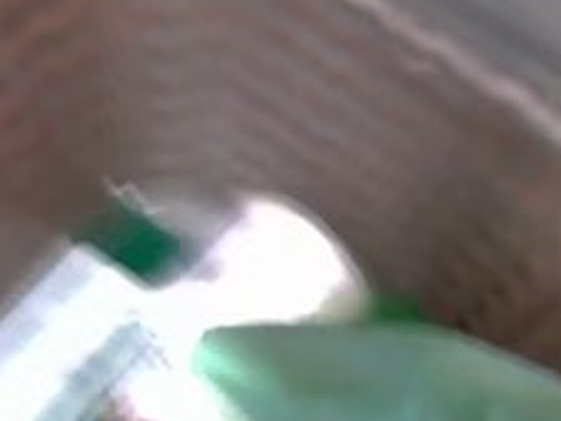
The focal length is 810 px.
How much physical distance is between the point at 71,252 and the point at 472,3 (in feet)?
0.92

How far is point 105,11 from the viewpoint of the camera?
16.29 inches

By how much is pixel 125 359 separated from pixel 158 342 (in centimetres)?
1.9

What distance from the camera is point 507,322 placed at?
38.2 cm

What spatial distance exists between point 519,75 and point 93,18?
212mm

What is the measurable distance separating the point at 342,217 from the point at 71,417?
17.4 cm

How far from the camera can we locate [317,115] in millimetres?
404

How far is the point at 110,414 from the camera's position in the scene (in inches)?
17.26

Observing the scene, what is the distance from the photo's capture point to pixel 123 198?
1.656 ft

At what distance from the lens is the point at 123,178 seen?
19.90 inches

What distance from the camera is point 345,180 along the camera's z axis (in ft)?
1.39

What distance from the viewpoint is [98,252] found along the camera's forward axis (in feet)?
1.60

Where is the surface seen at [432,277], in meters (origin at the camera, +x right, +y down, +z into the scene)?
(0.081, 0.036, 0.422)

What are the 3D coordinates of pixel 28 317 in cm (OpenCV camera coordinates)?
(-13.2, 5.8, 46.1)

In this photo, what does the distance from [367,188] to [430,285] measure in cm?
6.4

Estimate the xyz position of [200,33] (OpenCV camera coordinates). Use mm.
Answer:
(-37, -87, 419)

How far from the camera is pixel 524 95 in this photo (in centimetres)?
30.9
